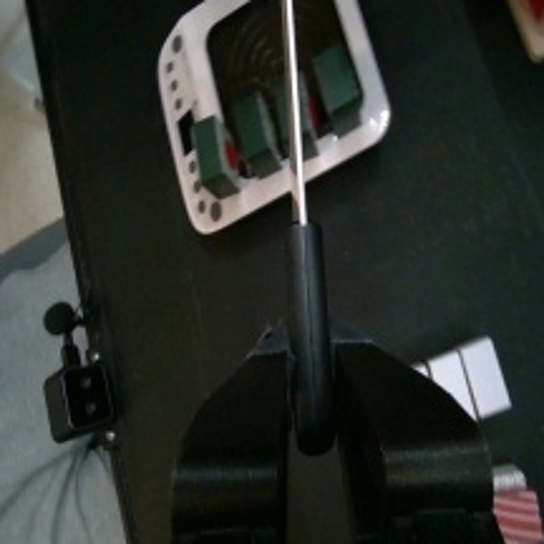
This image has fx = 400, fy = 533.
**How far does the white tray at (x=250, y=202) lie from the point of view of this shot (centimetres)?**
32.6 cm

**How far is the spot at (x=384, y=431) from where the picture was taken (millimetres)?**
76 mm

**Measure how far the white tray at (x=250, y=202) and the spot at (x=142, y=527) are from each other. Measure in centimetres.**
24.1 cm

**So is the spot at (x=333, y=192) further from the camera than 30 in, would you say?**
no

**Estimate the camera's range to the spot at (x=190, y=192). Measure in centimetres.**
35.4 cm

